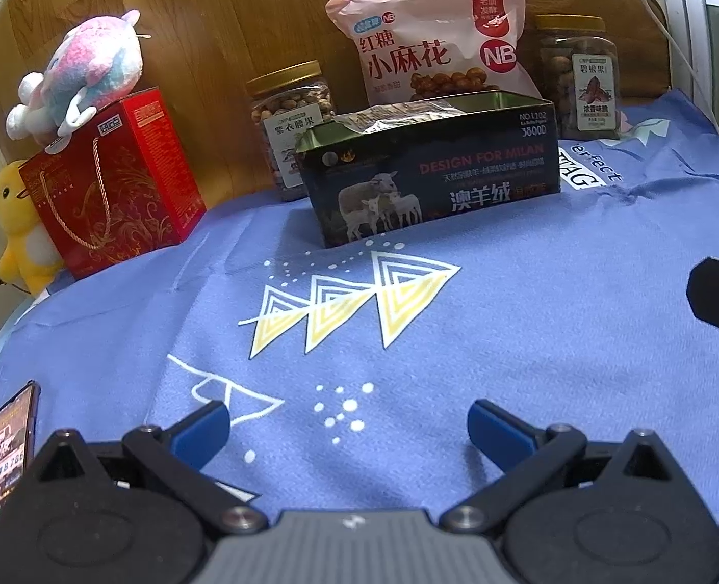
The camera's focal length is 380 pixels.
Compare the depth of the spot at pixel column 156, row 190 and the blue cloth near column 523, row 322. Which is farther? The spot at pixel column 156, row 190, by depth.
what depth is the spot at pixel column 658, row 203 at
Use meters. Its depth is about 0.229 meters.
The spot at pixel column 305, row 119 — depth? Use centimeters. 36.9 centimeters from the camera.
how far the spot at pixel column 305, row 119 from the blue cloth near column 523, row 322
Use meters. About 0.308 meters.
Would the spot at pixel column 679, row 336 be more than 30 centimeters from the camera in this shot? nope
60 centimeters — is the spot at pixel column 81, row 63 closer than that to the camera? yep
